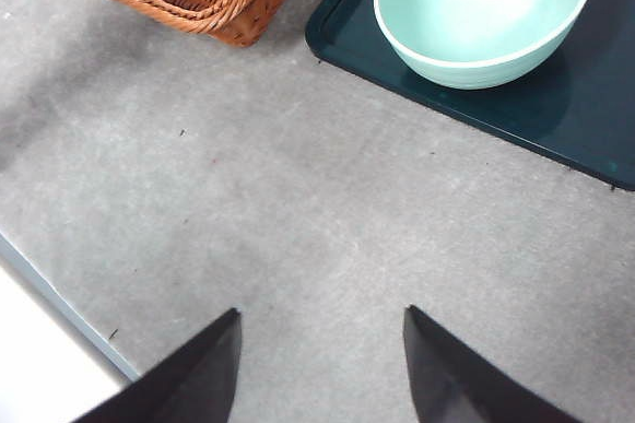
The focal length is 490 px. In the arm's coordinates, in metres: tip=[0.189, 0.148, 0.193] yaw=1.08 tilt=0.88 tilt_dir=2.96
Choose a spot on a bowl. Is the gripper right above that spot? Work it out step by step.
Bowl: pixel (482, 9)
Going straight down, the gripper lands at: (429, 390)
Offset right in the image: about 0.061 m
Offset up in the image: about 0.243 m
Image right, in the arm's axes = (cos(yaw), sin(yaw)) = (cos(1.08), sin(1.08)) = (0.471, 0.882)
Image up, in the arm's axes = (-sin(yaw), cos(yaw)) = (-0.882, 0.471)
Move = offset right * image right + offset up * image up = 0.061 * (0.471, 0.882) + 0.243 * (-0.882, 0.471) = (-0.186, 0.168) m
Goal = tip + move = (0.189, 0.148) + (-0.186, 0.168) = (0.003, 0.316) m
Distance to move = sqrt((-0.186)^2 + 0.168^2) = 0.251 m
Lined up (within 0.02 m)? 0.251 >= 0.02, so no
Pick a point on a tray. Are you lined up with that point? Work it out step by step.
Tray: pixel (608, 109)
Going straight down, the gripper lands at: (429, 390)
Offset right in the image: about 0.118 m
Offset up in the image: about 0.152 m
Image right, in the arm's axes = (cos(yaw), sin(yaw)) = (cos(1.08), sin(1.08)) = (0.471, 0.882)
Image up, in the arm's axes = (-sin(yaw), cos(yaw)) = (-0.882, 0.471)
Move = offset right * image right + offset up * image up = 0.118 * (0.471, 0.882) + 0.152 * (-0.882, 0.471) = (-0.078, 0.176) m
Goal = tip + move = (0.189, 0.148) + (-0.078, 0.176) = (0.111, 0.324) m
Distance to move = sqrt((-0.078)^2 + 0.176^2) = 0.193 m
Lined up (within 0.02 m)? 0.193 >= 0.02, so no
